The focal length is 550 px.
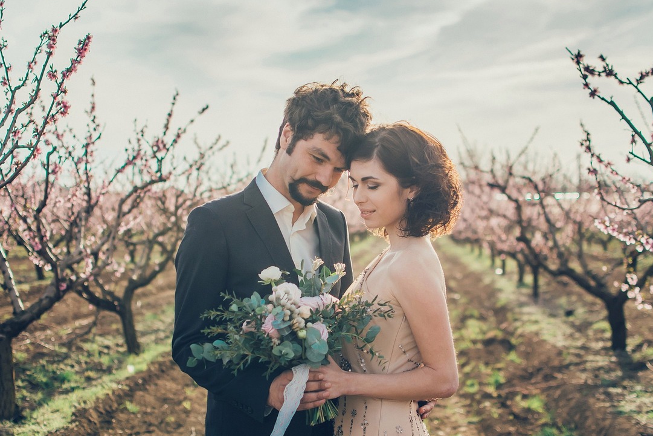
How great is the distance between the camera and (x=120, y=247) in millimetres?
21591

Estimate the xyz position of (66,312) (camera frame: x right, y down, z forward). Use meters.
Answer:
(-5.05, 1.83, 10.57)

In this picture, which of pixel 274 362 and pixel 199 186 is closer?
pixel 274 362

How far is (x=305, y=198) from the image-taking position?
2982mm

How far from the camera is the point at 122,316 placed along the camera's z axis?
8451 millimetres

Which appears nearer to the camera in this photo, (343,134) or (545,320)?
(343,134)

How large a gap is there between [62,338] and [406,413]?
770 cm

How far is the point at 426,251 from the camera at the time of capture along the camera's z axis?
2639 millimetres

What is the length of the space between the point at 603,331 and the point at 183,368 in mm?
9816

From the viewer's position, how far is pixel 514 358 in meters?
9.35

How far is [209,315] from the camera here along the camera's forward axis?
7.94 feet

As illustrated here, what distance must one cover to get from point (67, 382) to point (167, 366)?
1579 millimetres

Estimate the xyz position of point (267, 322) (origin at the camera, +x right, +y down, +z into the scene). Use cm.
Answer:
(-23, 40, 214)

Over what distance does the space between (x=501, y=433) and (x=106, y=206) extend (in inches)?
644

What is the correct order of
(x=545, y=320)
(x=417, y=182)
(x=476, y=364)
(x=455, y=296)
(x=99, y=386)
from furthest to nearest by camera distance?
1. (x=455, y=296)
2. (x=545, y=320)
3. (x=476, y=364)
4. (x=99, y=386)
5. (x=417, y=182)

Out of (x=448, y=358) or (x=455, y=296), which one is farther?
(x=455, y=296)

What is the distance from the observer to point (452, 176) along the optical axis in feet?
9.35

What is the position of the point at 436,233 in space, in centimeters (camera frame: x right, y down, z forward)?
(57, 8, 290)

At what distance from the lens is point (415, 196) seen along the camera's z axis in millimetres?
2730

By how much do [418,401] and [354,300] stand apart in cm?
74

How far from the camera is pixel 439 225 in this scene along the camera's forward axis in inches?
111

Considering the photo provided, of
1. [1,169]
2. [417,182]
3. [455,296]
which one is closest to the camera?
[417,182]

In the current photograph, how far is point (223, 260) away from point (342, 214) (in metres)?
1.10
